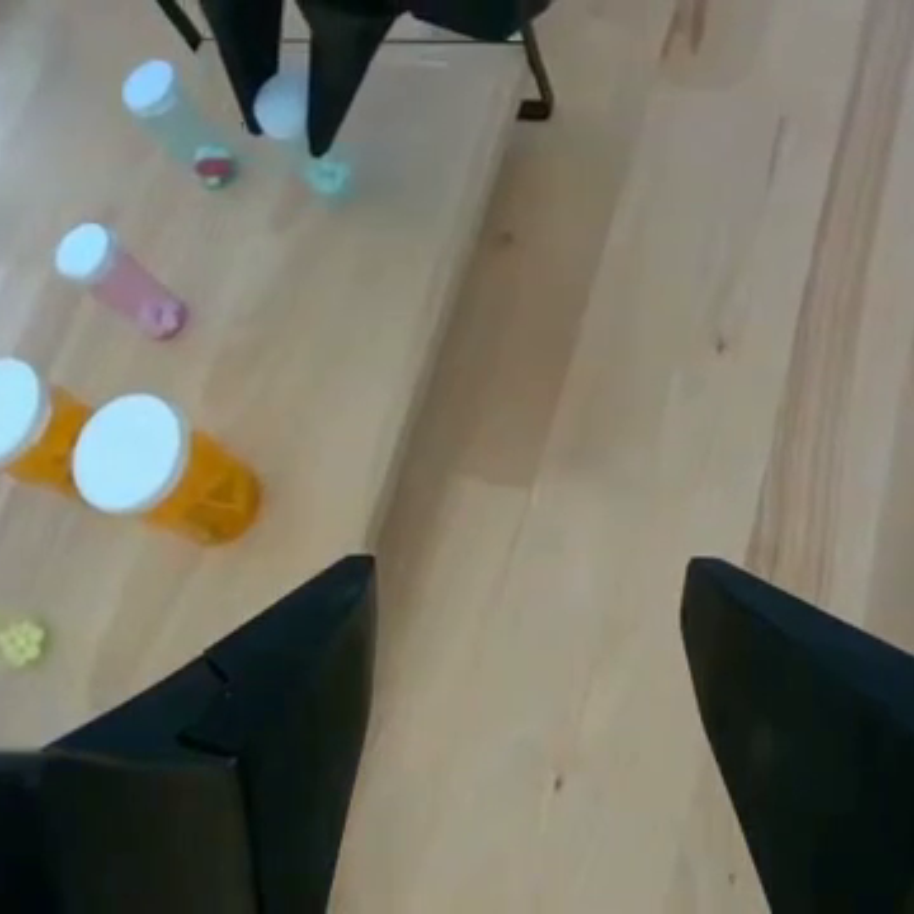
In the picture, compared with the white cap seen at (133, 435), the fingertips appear lower.
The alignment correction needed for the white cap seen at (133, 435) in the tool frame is 12.8 cm to the left and 3.7 cm down.
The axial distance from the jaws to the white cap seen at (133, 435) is 18.8 cm.
